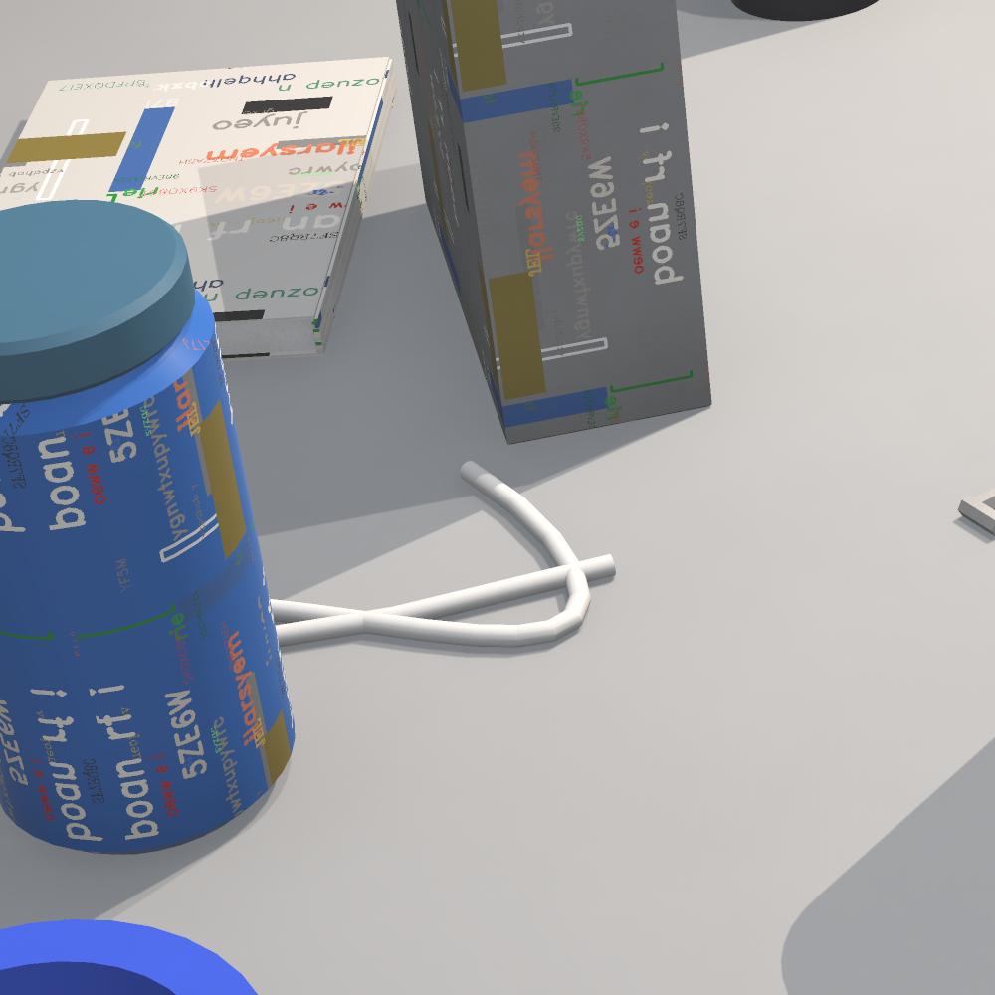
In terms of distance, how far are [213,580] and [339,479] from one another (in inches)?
6.46

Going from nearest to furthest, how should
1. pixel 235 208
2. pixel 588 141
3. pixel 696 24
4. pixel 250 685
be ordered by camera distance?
pixel 250 685
pixel 588 141
pixel 235 208
pixel 696 24

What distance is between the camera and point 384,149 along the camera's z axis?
0.985m

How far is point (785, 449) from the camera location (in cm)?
79.6

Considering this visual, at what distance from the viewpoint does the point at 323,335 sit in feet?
2.858

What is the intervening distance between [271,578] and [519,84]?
0.486 feet

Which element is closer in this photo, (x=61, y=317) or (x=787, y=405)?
(x=61, y=317)

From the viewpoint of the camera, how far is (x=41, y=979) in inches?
22.93

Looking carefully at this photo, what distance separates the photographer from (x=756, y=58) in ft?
3.316

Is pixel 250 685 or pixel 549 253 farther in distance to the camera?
pixel 549 253

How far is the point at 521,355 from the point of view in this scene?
800mm

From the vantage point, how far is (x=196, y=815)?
0.673 metres

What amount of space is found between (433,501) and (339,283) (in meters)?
0.129

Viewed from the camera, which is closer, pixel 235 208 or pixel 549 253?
pixel 549 253

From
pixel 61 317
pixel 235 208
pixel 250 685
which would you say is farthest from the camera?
pixel 235 208

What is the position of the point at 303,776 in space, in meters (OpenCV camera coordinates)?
(-0.047, 0.068, 0.699)

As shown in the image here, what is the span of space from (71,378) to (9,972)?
0.125m

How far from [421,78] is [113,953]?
14.39 inches

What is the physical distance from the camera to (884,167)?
93.0cm

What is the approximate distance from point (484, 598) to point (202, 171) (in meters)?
0.266

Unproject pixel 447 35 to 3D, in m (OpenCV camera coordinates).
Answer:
(-0.013, -0.122, 0.756)

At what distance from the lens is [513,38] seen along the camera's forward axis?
749mm

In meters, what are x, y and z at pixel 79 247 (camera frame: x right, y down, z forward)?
(-0.093, -0.056, 0.637)
